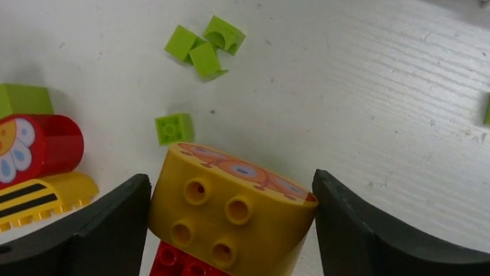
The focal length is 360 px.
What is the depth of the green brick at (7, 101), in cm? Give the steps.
True size ~ 1.8 cm
Opposite edges: (4, 84), (10, 114)
Size in the image = sqrt((10 - 4)**2 + (114 - 84)**2) = 31 px
Distance from the camera = focal length * true size / size in the image = 360 * 1.8 / 31 = 20.9 cm
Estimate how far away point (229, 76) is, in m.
0.201
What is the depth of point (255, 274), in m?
0.119
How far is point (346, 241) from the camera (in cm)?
9.7
